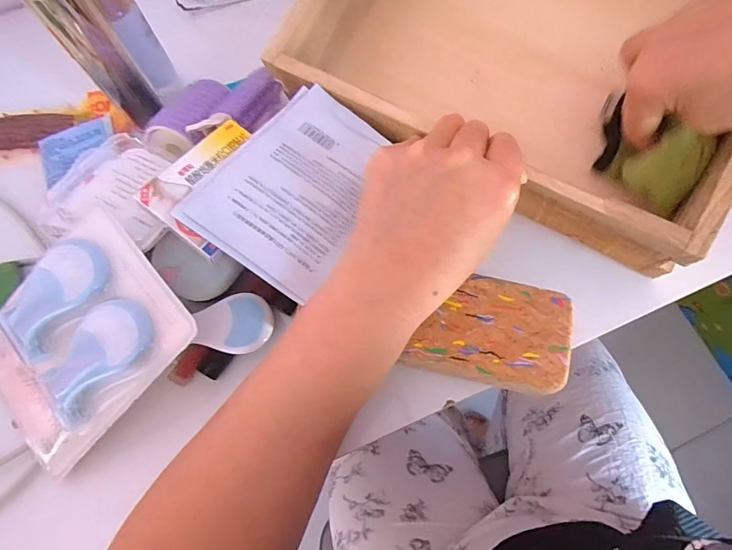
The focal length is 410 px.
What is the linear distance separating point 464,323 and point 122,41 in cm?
32.1

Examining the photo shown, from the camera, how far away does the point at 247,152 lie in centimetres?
27.2

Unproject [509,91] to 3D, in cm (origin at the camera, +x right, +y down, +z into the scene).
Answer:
(11.9, -15.0, 32.8)

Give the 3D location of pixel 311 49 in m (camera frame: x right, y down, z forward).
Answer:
(-0.041, -0.175, 0.325)

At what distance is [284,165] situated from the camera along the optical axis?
270 millimetres

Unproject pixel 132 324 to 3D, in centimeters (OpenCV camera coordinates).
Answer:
(-12.9, 2.8, 24.3)

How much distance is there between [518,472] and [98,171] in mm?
515

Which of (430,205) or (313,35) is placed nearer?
(430,205)

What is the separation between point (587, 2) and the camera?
1.053ft

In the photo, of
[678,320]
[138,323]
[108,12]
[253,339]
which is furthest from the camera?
[678,320]

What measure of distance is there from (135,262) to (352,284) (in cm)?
13.3

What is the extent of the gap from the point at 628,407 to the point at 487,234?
0.414 metres

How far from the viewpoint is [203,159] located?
0.273 m

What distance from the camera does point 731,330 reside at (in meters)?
0.829

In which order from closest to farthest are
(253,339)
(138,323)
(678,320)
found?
(138,323)
(253,339)
(678,320)

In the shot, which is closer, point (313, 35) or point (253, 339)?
point (253, 339)

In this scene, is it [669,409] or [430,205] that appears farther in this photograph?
[669,409]

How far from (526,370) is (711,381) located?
1.064 meters

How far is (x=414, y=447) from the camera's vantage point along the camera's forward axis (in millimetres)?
494

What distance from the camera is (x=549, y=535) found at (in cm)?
34.5

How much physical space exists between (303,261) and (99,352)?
12.1 cm

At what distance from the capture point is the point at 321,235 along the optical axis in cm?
26.1

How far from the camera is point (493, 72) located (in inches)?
13.15
